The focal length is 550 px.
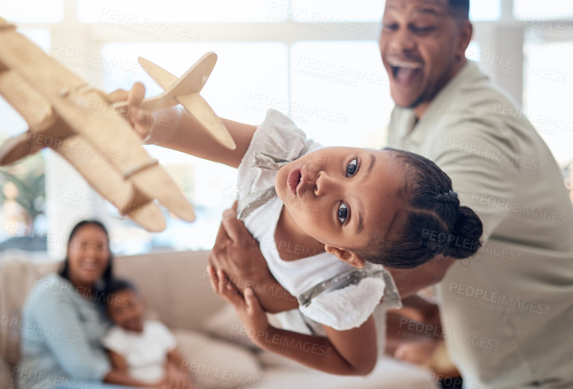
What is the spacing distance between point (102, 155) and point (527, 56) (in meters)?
3.09

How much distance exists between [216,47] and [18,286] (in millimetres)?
1426

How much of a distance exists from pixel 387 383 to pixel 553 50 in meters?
2.05

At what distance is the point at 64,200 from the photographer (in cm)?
306

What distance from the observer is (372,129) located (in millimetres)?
2469

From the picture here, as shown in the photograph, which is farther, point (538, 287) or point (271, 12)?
point (271, 12)

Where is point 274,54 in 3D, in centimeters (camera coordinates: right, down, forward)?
(-6, -68, 269)

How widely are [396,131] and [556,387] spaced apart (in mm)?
507

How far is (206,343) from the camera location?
2.30 meters

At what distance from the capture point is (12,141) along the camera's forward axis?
0.55 meters

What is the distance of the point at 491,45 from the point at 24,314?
2.72 metres

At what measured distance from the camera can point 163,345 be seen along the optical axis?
212cm

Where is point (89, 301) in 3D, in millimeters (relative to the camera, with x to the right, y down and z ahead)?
(-728, 395, 1995)

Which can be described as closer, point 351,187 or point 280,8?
point 351,187

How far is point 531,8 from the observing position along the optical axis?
10.3ft

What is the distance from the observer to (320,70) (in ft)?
7.44

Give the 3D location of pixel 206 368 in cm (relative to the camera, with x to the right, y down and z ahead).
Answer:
(-32, 70, 218)

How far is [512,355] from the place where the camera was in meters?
0.91

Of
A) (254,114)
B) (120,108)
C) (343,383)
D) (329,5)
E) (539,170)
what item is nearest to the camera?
(120,108)

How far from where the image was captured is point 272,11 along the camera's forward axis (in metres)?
2.75

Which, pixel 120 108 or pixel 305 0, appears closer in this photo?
pixel 120 108

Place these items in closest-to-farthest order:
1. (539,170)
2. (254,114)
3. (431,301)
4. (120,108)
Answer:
(120,108) → (539,170) → (431,301) → (254,114)

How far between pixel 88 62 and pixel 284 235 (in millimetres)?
2358
